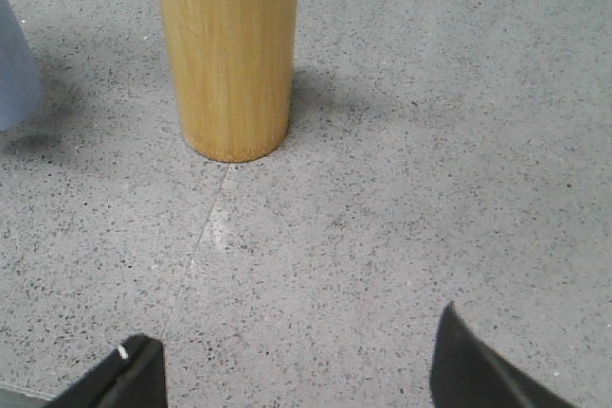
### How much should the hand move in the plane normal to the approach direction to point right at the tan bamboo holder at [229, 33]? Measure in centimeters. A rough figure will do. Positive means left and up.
[+4, +7]

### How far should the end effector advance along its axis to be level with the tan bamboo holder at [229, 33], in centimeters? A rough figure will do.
20

